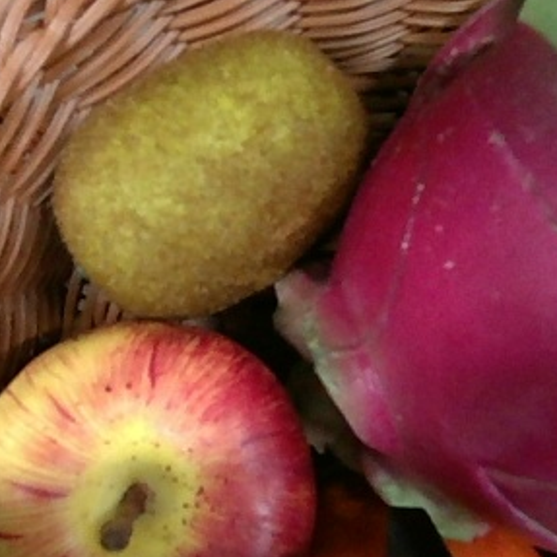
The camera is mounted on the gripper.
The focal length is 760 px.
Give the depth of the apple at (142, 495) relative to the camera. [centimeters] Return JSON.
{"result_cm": 14.1}
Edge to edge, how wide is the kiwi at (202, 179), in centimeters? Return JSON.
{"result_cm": 6.4}
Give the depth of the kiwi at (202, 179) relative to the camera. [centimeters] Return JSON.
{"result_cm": 13.7}
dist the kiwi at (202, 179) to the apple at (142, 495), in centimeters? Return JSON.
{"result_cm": 6.0}
